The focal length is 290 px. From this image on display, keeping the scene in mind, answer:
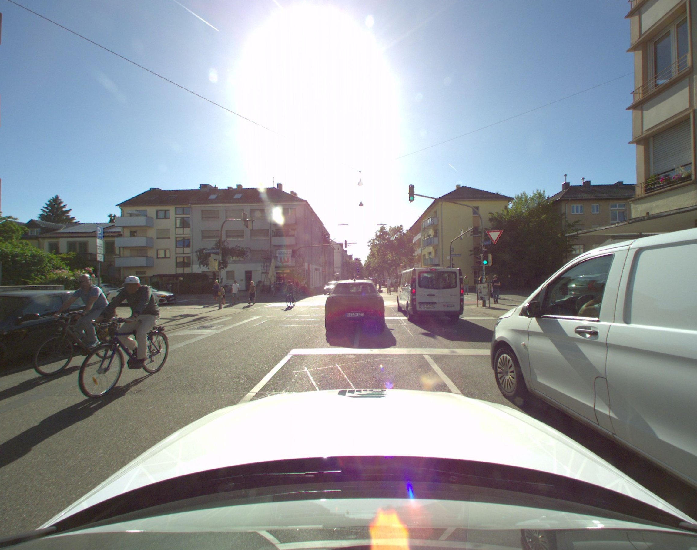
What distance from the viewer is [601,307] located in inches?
93.1

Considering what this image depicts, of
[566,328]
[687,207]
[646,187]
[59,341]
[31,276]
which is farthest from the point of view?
[31,276]

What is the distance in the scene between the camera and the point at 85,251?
4177 cm

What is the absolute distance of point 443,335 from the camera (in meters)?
7.96

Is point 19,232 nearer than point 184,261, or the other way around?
point 19,232

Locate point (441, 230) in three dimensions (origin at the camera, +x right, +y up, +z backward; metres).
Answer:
(12.76, 5.97, -39.87)

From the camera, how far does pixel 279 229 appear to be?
41.2 meters

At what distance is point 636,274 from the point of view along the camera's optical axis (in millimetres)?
2111

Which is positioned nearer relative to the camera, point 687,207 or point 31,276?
point 687,207

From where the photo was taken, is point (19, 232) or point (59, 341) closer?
point (59, 341)

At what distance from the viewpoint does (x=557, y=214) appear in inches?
1561

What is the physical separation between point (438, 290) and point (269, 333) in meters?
5.71

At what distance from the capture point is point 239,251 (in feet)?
115

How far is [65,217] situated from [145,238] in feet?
215

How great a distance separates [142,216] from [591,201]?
60663 millimetres

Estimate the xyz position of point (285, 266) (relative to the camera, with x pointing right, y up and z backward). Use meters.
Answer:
(-8.67, 1.11, -40.82)

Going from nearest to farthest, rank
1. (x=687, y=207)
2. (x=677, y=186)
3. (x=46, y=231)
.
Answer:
(x=687, y=207) → (x=677, y=186) → (x=46, y=231)

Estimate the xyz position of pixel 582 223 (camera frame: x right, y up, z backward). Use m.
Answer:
(31.92, 6.94, -39.07)

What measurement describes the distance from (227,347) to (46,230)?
5555 centimetres

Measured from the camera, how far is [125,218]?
40.7 m

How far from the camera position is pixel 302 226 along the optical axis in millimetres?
40824

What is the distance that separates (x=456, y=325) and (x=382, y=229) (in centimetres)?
4081

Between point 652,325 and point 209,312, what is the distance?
16648mm
